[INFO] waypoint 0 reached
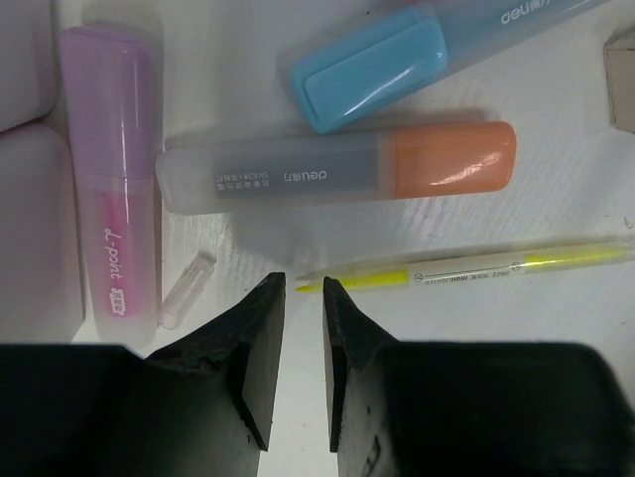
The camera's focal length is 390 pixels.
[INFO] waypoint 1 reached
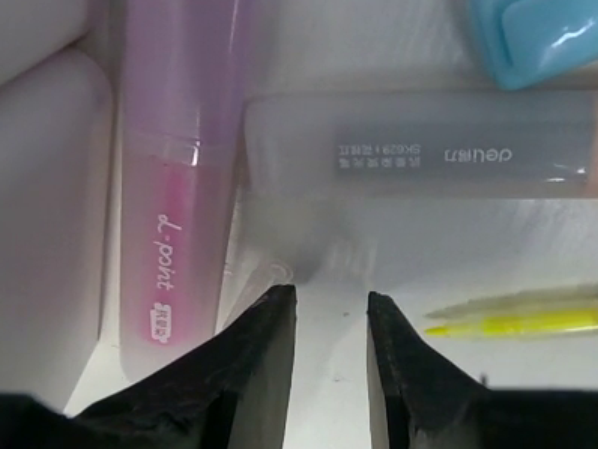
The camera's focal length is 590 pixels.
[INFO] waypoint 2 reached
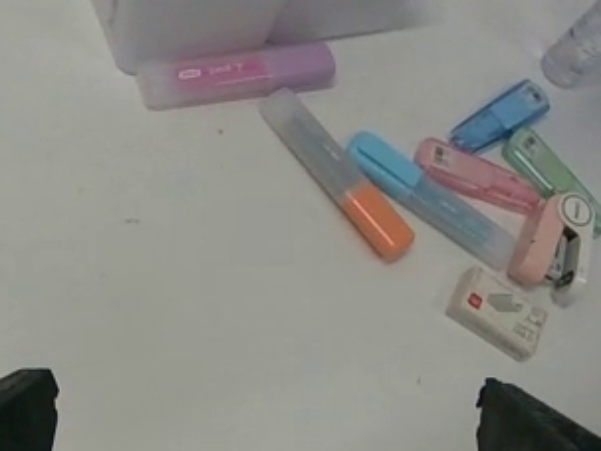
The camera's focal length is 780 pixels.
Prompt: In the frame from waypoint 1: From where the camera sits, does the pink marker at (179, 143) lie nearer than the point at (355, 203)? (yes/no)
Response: yes

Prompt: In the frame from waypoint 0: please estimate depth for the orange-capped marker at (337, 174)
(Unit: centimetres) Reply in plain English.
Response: 12.6 cm from the camera.

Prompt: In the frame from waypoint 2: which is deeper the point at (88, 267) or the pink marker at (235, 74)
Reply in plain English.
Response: That would be the pink marker at (235, 74).

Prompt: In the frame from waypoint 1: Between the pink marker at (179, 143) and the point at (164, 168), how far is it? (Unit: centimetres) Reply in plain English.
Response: My estimate is 0.7 cm.

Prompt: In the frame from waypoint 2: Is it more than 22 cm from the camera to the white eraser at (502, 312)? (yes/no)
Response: yes

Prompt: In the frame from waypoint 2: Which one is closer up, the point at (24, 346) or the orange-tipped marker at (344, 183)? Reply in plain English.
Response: That would be the point at (24, 346).

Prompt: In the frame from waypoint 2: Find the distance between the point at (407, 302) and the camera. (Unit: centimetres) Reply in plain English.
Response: Close to 44.3 cm.

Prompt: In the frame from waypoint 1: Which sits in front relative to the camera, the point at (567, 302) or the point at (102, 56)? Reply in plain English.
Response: The point at (102, 56) is in front.

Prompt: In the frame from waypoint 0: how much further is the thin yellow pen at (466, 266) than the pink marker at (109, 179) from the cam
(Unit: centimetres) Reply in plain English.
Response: 4.0 cm more distance.

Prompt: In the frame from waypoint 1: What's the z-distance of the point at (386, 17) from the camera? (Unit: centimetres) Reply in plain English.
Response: It's about 12.2 cm away.

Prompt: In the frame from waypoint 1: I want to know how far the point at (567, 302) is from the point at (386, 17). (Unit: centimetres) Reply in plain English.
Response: About 8.8 cm, straight-line.

